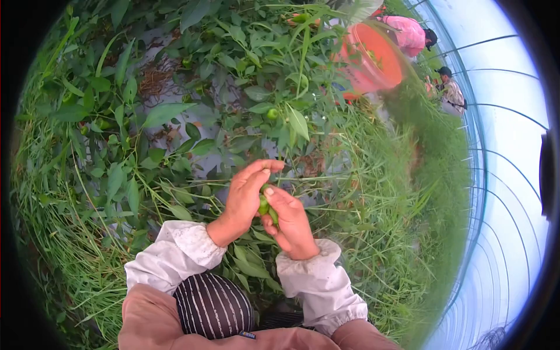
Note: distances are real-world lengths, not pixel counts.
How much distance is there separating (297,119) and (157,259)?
0.297m

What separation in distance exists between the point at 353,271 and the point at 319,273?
44.3 centimetres

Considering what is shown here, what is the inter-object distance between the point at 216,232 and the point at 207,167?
301 mm

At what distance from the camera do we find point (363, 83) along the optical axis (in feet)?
1.891

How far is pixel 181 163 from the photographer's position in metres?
0.300

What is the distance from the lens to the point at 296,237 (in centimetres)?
28.9

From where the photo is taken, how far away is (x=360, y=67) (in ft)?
1.654

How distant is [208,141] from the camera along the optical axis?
31.5cm

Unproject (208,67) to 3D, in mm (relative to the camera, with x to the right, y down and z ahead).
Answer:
(-141, -210, 281)

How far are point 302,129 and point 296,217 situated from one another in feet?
0.482

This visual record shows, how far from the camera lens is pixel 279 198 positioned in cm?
29.3

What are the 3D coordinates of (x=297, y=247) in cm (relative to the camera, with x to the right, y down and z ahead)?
(2.9, 12.5, 29.6)

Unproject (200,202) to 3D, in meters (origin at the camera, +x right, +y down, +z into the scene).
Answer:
(-0.202, 0.066, 0.416)

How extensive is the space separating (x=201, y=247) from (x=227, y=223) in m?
0.061

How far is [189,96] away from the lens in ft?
1.332

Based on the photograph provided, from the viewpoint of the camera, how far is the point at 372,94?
89.3cm

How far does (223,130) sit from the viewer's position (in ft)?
1.078
